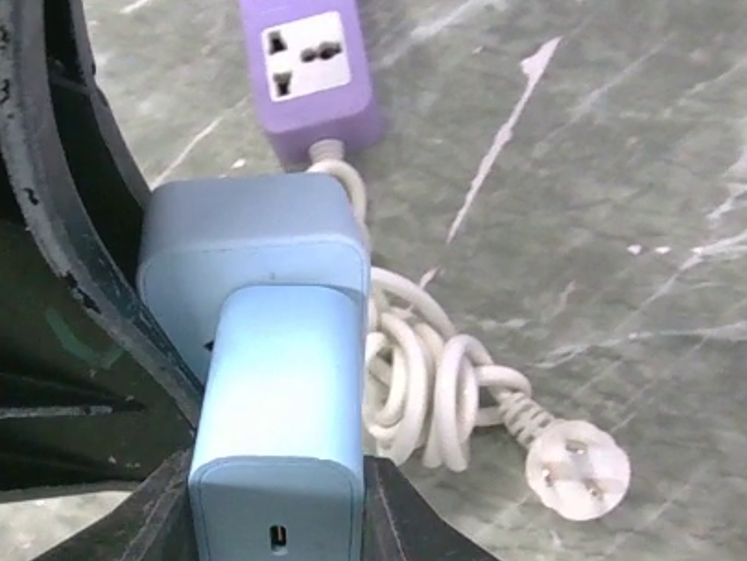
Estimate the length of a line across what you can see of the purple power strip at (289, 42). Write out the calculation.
Actual size ≈ 4.8 cm
Edges: (247, 52), (359, 28)
Apparent size = √((359 - 247)² + (52 - 28)²) = 115 px
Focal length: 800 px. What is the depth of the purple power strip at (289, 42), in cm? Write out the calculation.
Distance from the camera = focal length × actual size / apparent size = 800 × 4.8 / 115 = 33.4 cm
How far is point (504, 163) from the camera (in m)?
0.339
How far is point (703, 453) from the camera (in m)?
0.306
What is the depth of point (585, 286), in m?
0.325
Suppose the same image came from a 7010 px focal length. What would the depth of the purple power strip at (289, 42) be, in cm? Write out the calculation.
Distance from the camera = focal length × actual size / apparent size = 7010 × 4.8 / 115 = 292.6 cm
